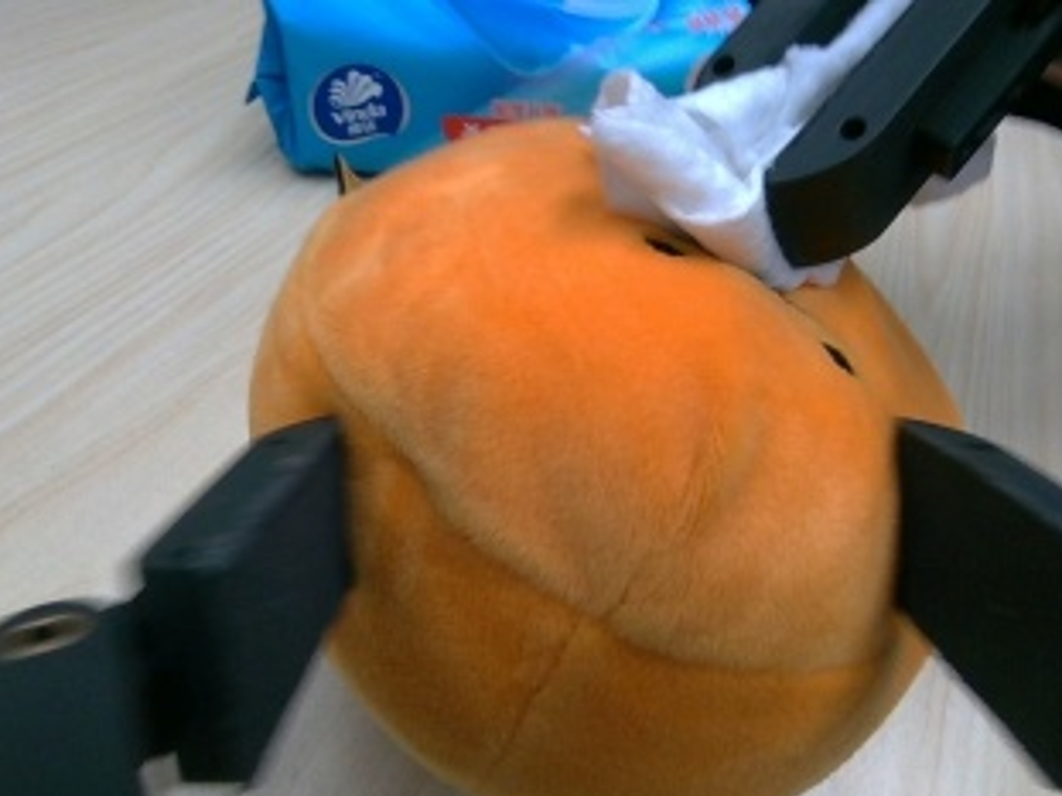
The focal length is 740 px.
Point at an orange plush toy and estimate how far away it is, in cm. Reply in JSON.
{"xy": [623, 640], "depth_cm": 7.4}
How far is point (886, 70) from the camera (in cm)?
8.8
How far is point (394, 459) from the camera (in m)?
0.079
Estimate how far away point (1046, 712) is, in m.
0.067
